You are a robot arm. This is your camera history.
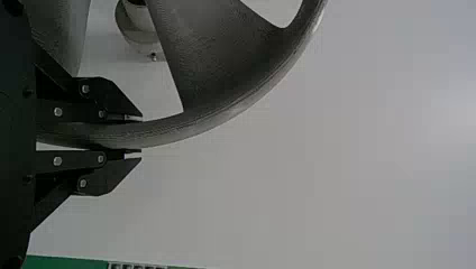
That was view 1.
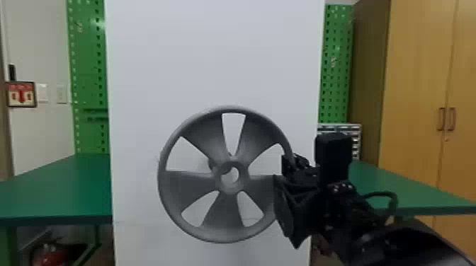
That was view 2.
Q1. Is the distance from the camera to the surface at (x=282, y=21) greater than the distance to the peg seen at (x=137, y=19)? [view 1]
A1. yes

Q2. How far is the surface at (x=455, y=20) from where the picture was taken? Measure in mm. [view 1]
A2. 471 millimetres

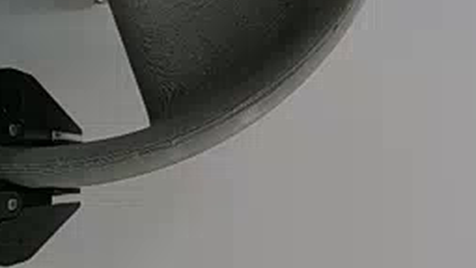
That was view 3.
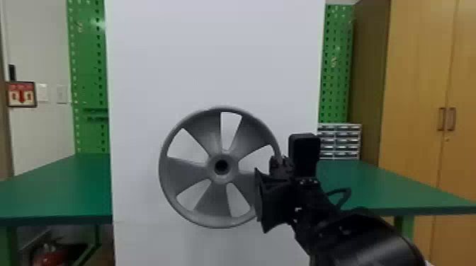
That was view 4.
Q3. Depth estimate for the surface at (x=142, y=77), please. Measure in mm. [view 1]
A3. 335 millimetres

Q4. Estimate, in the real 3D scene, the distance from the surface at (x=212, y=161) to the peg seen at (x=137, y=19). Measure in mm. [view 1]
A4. 192 millimetres

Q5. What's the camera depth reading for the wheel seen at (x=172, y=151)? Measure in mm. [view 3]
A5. 130 millimetres

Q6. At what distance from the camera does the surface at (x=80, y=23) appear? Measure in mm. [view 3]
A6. 286 millimetres

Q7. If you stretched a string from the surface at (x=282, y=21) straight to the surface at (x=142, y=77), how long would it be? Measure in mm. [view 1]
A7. 236 millimetres

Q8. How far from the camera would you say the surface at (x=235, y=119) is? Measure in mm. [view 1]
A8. 352 millimetres

